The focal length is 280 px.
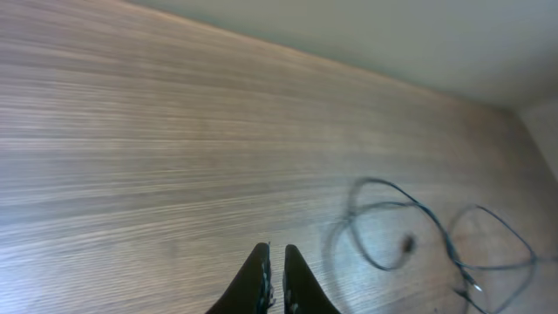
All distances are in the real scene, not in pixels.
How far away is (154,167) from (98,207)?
0.189 ft

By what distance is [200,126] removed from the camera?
1.033 ft

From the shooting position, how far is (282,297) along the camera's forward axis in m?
0.282

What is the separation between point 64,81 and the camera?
0.262m

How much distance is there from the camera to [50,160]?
0.759 feet

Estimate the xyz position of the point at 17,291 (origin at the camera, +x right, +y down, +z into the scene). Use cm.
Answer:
(-18.0, 9.2, 19.2)

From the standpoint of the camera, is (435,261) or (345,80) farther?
(345,80)

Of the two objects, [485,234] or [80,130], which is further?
[485,234]

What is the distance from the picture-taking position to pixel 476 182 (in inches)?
23.35

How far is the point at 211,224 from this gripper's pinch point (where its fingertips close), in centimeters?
19.6

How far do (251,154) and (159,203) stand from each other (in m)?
0.116

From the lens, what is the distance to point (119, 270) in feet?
0.738

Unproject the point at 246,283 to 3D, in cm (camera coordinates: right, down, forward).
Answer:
(-0.8, 2.9, 6.5)

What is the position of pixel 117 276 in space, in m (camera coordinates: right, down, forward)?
(-0.129, 0.095, 0.223)

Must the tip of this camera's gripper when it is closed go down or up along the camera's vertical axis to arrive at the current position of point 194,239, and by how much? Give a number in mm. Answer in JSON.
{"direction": "down", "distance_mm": 42}

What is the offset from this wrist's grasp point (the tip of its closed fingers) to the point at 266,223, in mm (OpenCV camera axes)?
(-13, 38, 212)

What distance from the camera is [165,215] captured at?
0.260m

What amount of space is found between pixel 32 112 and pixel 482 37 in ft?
2.262

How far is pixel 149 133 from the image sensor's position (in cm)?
28.3

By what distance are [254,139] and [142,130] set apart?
12.4 cm

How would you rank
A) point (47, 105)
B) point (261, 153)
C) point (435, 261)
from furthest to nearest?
point (435, 261) > point (261, 153) > point (47, 105)

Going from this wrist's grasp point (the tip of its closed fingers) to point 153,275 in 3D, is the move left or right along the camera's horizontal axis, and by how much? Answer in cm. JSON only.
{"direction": "left", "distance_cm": 10.4}

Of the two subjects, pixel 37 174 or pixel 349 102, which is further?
pixel 349 102

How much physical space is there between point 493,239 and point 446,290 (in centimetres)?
21.0

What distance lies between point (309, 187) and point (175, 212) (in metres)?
0.164

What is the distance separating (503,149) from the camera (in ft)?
2.449

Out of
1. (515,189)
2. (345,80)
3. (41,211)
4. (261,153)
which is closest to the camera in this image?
(41,211)
